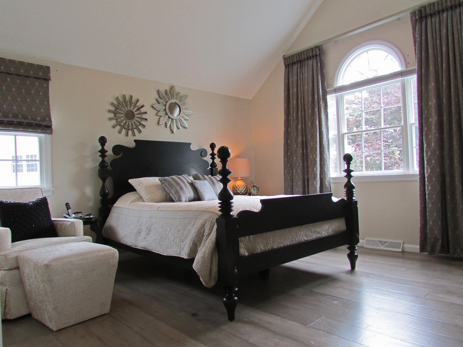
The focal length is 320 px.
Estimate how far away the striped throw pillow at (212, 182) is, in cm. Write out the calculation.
Endpoints: (192, 174), (218, 193)
True size ≈ 38.7 cm
Size in pixels = √((218 − 192)² + (193 − 174)²) = 32 px
Depth = focal length × true size / size in pixels = 320 × 38.7 / 32 = 387.0 cm
